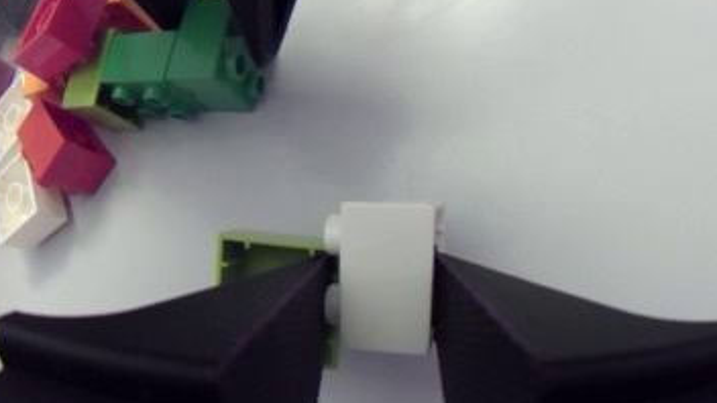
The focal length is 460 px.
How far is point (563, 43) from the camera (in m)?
0.150
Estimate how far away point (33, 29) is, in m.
0.142
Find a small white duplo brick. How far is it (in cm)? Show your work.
Location: (383, 235)
Opposite edges: (341, 278), (432, 278)
Apparent size = 432 - 341 = 91 px
Actual size ~ 1.8 cm
Depth = focal length * actual size / apparent size = 460 * 1.8 / 91 = 9.1 cm
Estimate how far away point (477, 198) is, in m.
0.141
